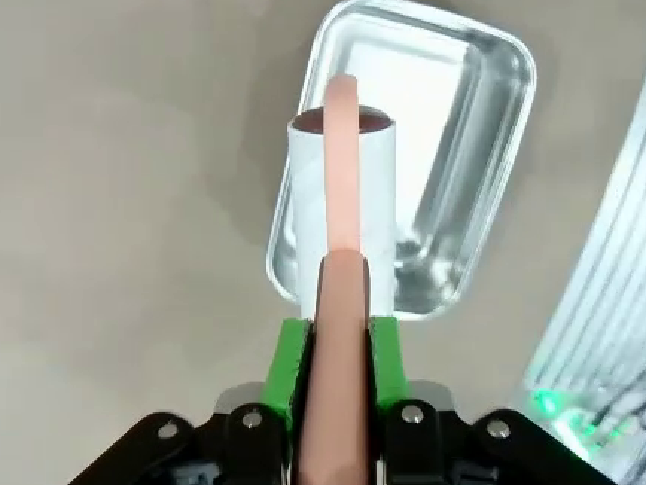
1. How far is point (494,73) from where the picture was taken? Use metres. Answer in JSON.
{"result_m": 0.315}
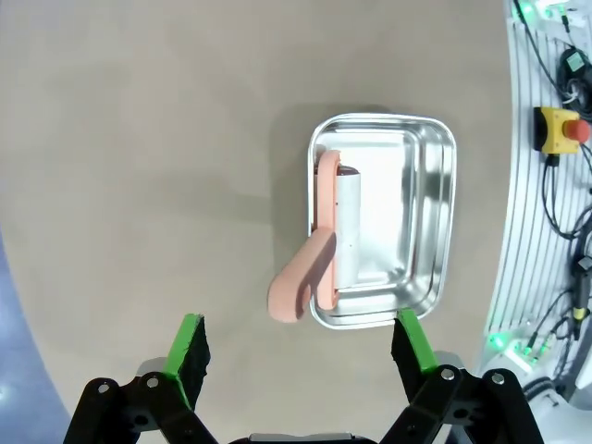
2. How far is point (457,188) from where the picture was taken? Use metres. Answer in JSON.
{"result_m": 0.326}
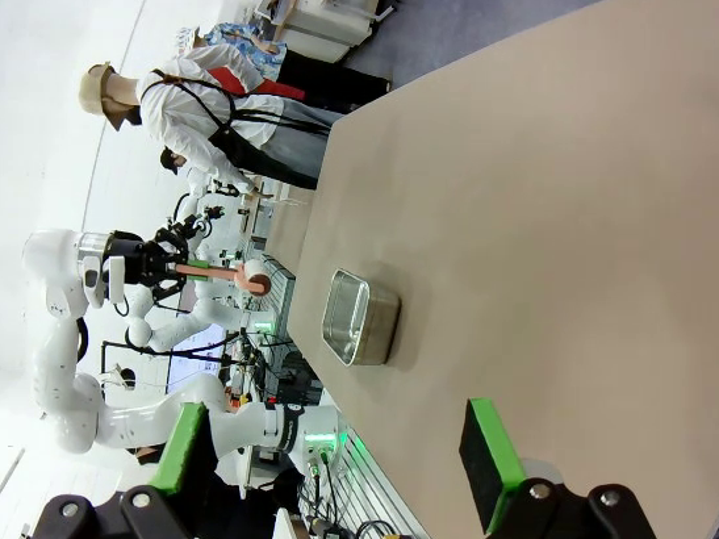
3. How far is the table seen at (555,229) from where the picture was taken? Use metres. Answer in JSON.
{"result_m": 0.419}
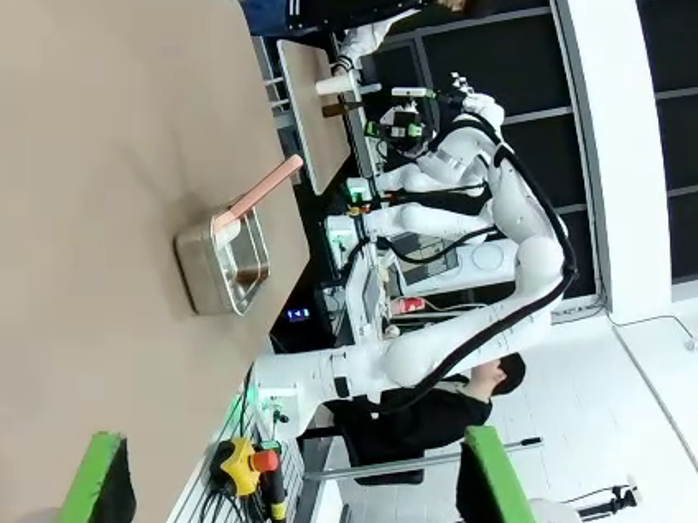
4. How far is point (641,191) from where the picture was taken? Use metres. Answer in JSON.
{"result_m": 4.135}
